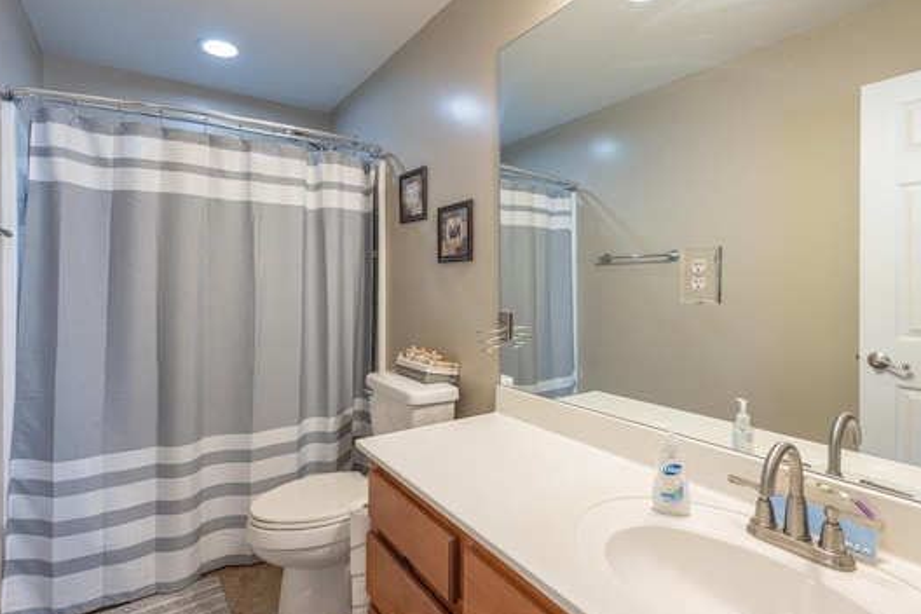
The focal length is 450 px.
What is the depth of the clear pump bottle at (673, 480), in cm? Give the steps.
Edge pixels: (671, 433), (671, 515)
Actual size ≈ 16.3 cm
Size in pixels = 515 - 433 = 82 px
Depth = focal length · actual size / size in pixels = 450 · 16.3 / 82 = 89.5 cm
